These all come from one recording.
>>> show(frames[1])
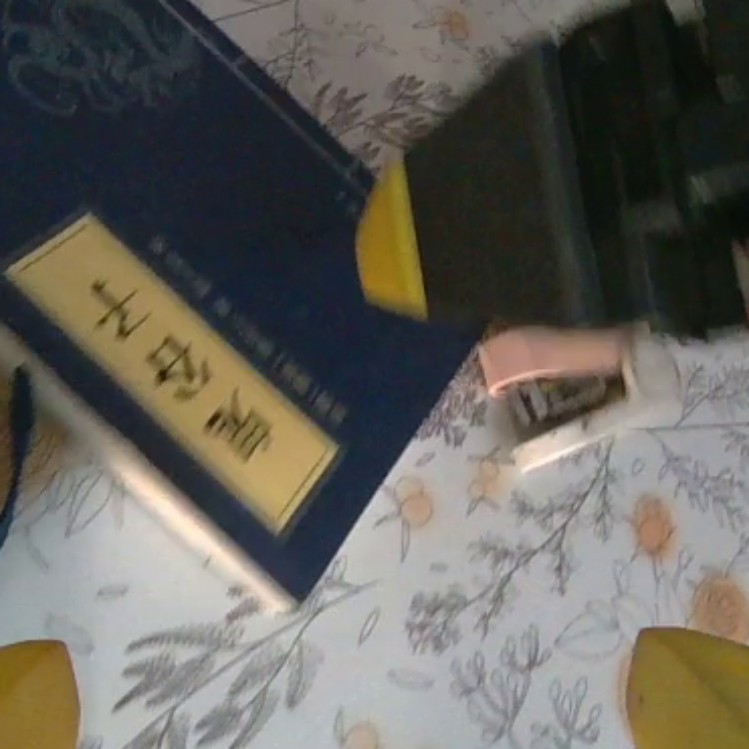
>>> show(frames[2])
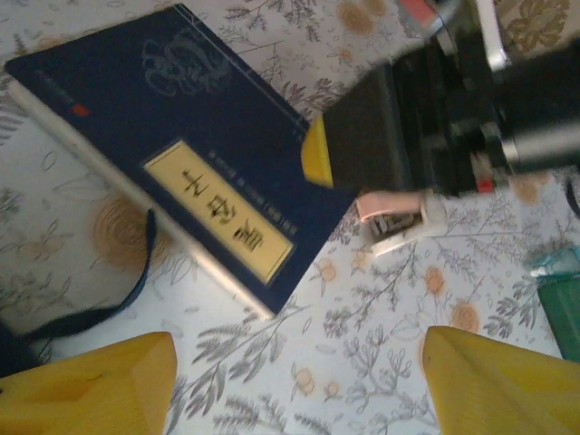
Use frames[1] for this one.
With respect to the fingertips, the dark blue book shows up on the left side of the frame.
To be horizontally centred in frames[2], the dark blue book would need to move right.
